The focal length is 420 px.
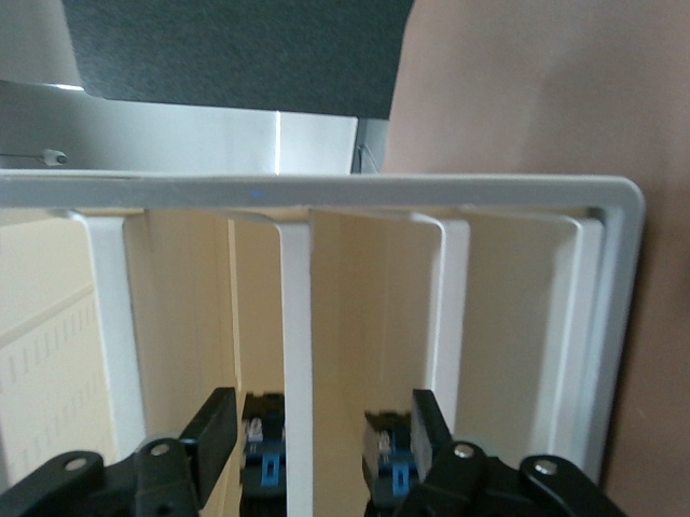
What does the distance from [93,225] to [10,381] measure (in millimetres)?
123

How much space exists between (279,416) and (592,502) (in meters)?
0.14

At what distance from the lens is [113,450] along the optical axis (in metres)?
0.30

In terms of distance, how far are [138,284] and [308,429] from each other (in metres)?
0.09

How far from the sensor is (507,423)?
0.26 meters

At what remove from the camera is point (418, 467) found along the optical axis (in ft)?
0.47

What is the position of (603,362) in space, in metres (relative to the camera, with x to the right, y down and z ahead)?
(0.121, 0.047, 0.196)

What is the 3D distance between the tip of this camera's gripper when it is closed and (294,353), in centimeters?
2.8

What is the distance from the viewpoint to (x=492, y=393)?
27.5cm

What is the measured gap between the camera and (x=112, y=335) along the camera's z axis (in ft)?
0.49

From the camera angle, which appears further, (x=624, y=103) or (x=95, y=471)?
(x=624, y=103)

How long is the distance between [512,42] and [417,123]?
7.71 inches

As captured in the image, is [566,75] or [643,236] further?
[566,75]

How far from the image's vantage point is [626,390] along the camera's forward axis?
0.20 meters

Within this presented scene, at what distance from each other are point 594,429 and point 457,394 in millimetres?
76

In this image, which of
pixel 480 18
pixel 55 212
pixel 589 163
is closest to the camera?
pixel 55 212

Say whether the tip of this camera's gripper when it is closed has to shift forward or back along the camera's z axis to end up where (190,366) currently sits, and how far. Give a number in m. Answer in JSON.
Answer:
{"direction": "forward", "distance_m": 0.069}

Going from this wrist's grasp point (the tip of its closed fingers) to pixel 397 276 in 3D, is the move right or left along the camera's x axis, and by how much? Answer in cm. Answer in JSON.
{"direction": "right", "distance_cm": 3.9}

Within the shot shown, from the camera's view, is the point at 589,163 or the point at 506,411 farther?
the point at 506,411

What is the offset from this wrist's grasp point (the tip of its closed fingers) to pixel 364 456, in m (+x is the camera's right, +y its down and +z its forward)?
(0.019, 0.045, 0.066)

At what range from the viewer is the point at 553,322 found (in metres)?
0.21

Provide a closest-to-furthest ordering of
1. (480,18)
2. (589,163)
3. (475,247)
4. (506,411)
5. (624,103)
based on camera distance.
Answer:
(475,247) < (624,103) < (589,163) < (506,411) < (480,18)

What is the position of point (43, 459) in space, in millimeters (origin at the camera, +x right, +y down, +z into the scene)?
(-166, 107, 226)

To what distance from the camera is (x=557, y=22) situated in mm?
254

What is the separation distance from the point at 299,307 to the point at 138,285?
62 mm

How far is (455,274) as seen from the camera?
0.579 feet

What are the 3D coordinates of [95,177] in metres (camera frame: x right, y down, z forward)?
(-0.089, -0.030, 0.145)
